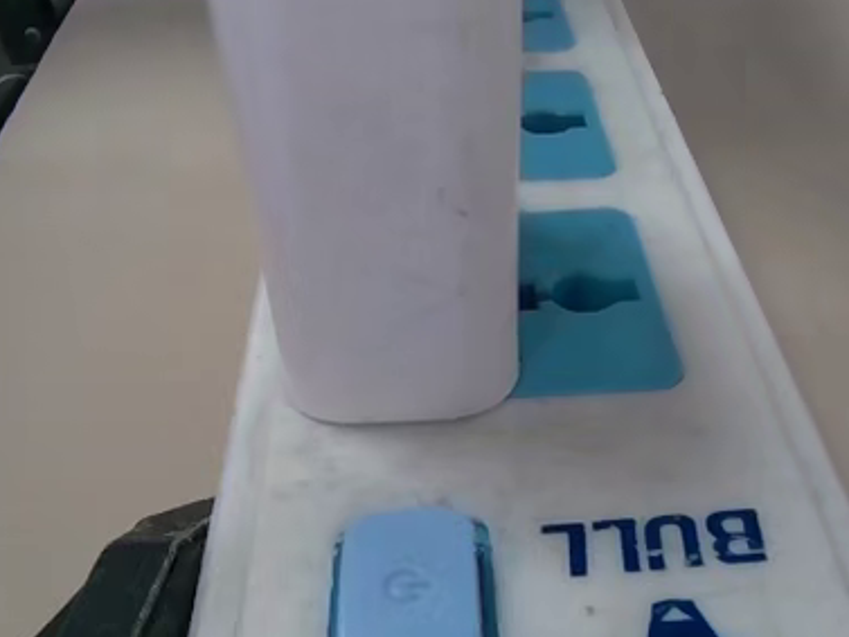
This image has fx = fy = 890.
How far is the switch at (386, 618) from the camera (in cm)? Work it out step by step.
True span ≈ 1.1 cm
Opposite edges: (335, 621), (481, 615)
Span in pixels = √((481 - 335)² + (621 - 615)²) = 146 px
Depth = focal length · true span / span in pixels = 890 · 1.1 / 146 = 6.7 cm
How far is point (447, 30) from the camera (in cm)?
6.3
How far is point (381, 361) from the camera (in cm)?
7.9
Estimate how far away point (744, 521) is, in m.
0.074
